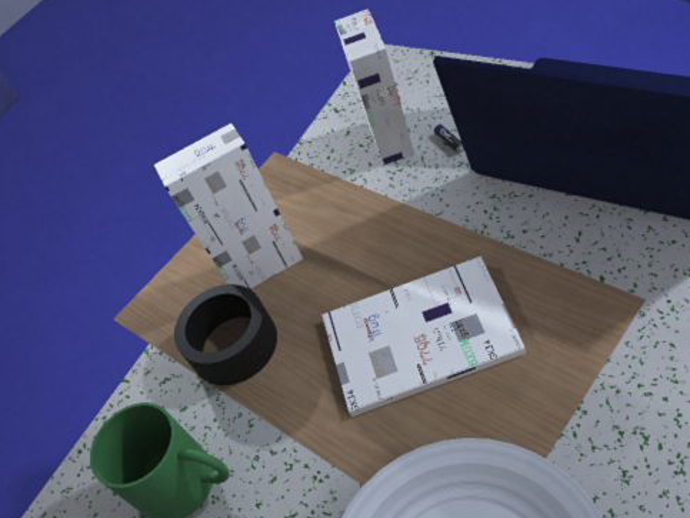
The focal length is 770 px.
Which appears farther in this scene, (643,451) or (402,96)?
(402,96)

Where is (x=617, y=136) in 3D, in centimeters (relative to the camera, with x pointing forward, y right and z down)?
(73.5, 26.3, -11.8)

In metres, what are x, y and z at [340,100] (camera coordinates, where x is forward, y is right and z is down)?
(1.083, -0.006, -0.223)

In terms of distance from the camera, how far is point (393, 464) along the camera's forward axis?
2.295 ft

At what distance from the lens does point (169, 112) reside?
233.1 cm

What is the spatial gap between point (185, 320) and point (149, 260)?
3.810 ft

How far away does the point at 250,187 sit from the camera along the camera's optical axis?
0.812 meters

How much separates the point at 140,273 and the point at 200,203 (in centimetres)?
120.0

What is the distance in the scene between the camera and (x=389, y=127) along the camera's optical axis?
3.069 feet

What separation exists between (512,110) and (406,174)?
20.8 centimetres

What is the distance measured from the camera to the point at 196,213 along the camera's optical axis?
0.802m

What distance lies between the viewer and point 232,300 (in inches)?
33.85

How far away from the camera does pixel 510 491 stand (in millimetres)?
669

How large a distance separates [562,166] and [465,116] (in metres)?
0.118

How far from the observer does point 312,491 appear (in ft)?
2.395
